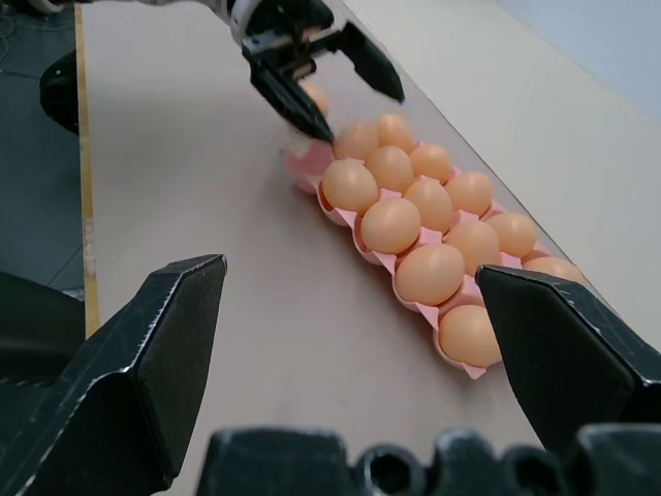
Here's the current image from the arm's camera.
1. Which has the larger depth value, the point at 397,223 or the point at 372,414?
A) the point at 372,414 B) the point at 397,223
B) the point at 397,223
2. Range to the point at 469,316?
A) 0.250 m B) 0.160 m C) 0.391 m D) 0.102 m
A) 0.250 m
3. Does the point at 596,329 or the point at 218,224 sit farther from the camera?
A) the point at 596,329 B) the point at 218,224
B) the point at 218,224
